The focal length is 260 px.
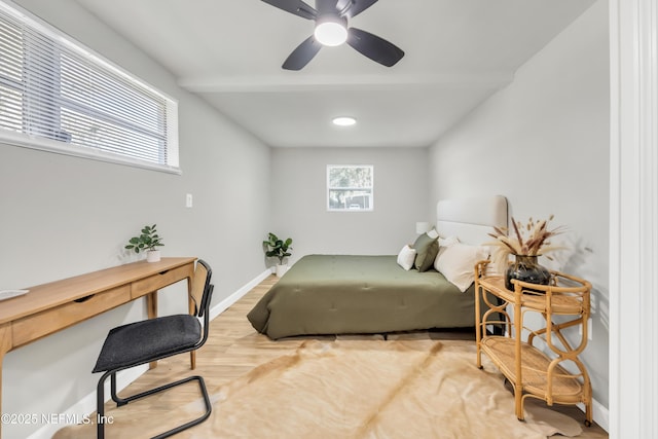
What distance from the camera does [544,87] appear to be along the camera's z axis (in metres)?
1.98

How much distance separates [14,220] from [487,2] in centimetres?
278

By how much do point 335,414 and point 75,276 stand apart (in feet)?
5.67

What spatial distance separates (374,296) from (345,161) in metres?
3.22

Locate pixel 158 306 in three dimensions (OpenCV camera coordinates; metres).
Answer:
(-1.43, 0.73, 2.22)

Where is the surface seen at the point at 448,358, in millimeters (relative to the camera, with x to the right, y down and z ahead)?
(961, 1114, 2123)

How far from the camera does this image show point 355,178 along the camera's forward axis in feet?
17.0

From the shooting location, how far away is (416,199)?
5.09 metres

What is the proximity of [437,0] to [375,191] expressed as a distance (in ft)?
12.0

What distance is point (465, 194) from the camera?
3.39 metres

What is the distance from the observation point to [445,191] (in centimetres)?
410

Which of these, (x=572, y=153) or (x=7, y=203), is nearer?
(x=7, y=203)

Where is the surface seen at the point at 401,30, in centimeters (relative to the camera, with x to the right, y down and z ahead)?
(49, -129, 180)

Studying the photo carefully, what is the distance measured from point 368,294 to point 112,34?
9.06ft

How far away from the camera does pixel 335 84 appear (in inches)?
95.0

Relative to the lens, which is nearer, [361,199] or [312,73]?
[312,73]

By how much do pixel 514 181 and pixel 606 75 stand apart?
0.98 meters

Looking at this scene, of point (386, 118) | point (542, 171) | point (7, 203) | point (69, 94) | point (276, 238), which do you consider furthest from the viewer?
point (276, 238)

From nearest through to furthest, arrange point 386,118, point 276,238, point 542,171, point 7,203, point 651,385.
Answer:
point 651,385, point 7,203, point 542,171, point 386,118, point 276,238

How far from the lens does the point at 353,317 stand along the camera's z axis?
96.6 inches

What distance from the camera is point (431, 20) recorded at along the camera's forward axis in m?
1.70

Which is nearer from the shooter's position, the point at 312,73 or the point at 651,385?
the point at 651,385

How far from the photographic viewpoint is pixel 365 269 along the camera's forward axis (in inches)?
117
